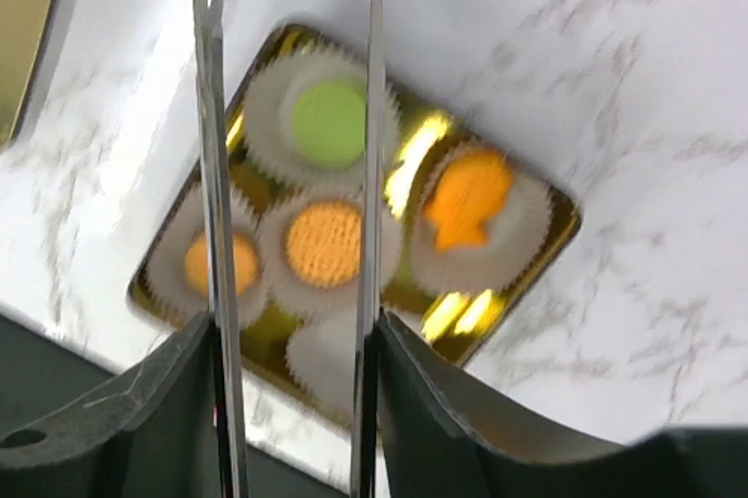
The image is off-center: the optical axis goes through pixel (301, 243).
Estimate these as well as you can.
**Question:** Give the green cookie's coordinates in the camera frame, in metres, with axes x forward, y left, z up.
**Answer:** [0.304, -0.014, 0.070]

